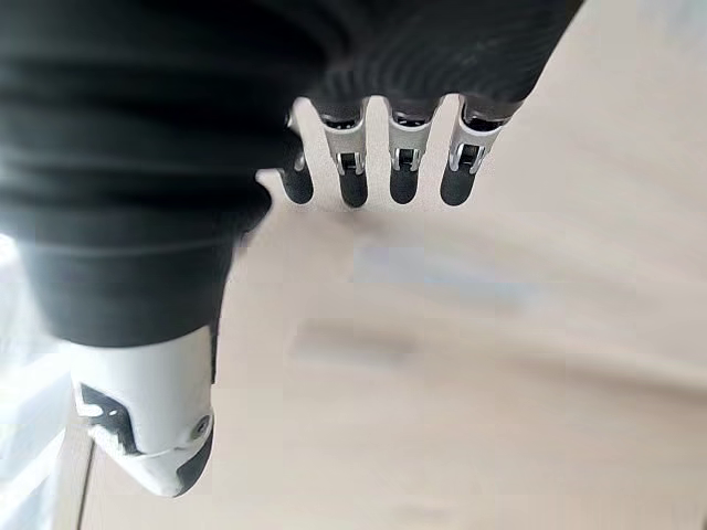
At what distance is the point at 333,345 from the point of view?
35.8 centimetres

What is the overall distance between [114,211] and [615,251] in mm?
624

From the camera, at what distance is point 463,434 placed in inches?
16.18

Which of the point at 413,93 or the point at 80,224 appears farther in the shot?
the point at 413,93

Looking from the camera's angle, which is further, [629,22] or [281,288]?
[629,22]

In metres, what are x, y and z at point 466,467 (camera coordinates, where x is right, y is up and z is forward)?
(0.153, -0.220, 0.414)

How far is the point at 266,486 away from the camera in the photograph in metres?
0.345

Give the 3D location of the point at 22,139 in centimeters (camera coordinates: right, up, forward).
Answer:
(-4.4, 2.0, 4.8)

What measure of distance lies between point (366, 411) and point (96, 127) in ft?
1.202

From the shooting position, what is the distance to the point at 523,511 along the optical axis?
443 mm

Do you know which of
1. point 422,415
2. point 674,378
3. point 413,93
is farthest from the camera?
point 674,378

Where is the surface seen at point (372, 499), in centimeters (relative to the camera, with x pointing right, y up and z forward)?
(3.8, -23.7, 37.9)

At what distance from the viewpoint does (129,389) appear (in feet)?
0.221

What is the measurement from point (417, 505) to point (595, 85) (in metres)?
0.574

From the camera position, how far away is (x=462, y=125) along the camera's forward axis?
13.4cm

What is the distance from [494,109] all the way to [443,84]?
0.033 meters

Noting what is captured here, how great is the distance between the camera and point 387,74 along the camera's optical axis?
0.251 ft

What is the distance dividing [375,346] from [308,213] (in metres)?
0.156

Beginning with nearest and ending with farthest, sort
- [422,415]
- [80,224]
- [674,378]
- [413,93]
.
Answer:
1. [80,224]
2. [413,93]
3. [422,415]
4. [674,378]

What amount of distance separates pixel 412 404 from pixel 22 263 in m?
0.384

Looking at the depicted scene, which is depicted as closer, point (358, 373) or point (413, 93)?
point (413, 93)

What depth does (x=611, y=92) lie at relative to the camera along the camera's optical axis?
1.530 ft

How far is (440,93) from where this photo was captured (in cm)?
8.5
